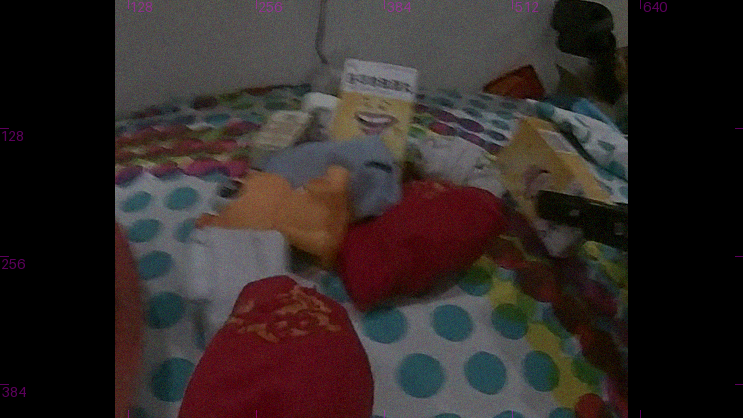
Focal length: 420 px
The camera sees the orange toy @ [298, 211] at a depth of two hundred eleven millimetres.
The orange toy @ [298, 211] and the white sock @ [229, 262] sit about fifty millimetres from each other.
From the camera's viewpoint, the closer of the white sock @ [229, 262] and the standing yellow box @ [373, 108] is the white sock.
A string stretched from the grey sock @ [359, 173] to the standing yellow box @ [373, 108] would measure seventy-six millimetres.
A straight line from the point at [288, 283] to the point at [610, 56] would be five hundred fifteen millimetres long.
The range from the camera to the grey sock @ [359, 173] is two hundred thirty-four millimetres.
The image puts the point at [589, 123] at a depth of four hundred eighteen millimetres.
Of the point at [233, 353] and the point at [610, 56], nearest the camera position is the point at [233, 353].
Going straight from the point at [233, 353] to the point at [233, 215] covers one hundred twenty-eight millimetres.
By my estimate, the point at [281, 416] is eighty millimetres from the camera.
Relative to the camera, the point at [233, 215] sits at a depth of two hundred thirteen millimetres.
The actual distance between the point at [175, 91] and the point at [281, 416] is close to four hundred sixteen millimetres.
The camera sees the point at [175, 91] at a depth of four hundred seven millimetres.
